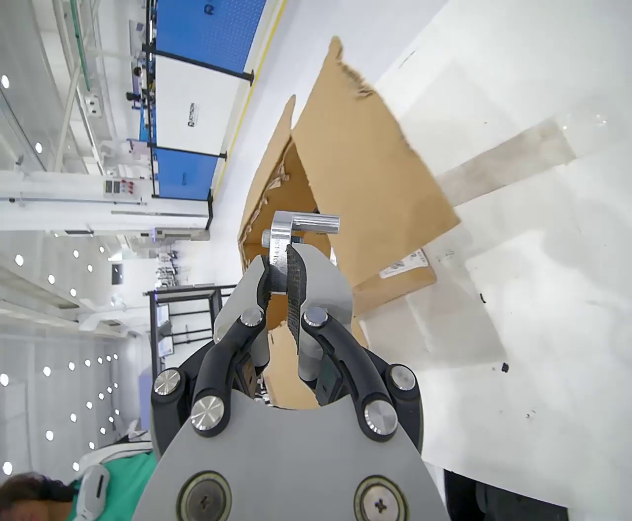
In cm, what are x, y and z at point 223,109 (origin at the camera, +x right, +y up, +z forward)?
(-103.7, 190.6, 312.0)

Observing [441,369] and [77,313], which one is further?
[77,313]

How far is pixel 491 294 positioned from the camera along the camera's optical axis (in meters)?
0.252

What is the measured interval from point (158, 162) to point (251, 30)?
8.200ft

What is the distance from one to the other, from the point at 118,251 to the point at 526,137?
6.964 meters

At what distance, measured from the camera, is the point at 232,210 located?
3774 millimetres

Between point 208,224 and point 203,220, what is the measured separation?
228mm

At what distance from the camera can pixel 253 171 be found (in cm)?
285.9

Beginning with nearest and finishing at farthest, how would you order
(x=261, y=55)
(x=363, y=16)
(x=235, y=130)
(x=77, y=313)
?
(x=363, y=16)
(x=261, y=55)
(x=235, y=130)
(x=77, y=313)

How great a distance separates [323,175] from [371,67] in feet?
4.445

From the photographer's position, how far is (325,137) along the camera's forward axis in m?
0.253

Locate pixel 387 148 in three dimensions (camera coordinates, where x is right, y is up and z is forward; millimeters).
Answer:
(67, 82, 182)

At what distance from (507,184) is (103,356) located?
7.290 metres

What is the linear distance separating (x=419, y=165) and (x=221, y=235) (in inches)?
179.37

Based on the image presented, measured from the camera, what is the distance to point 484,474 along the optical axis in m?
0.247

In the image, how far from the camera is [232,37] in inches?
91.76

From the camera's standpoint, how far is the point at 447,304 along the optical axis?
0.296 m

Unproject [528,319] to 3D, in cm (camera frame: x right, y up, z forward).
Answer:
(23.4, -7.0, 22.2)

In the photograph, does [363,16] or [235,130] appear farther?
[235,130]

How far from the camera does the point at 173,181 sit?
14.079 feet

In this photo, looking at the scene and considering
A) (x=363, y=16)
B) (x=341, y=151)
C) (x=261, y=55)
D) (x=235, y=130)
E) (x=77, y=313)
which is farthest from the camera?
(x=77, y=313)

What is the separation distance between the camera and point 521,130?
0.222 meters

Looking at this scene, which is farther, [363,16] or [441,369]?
[363,16]
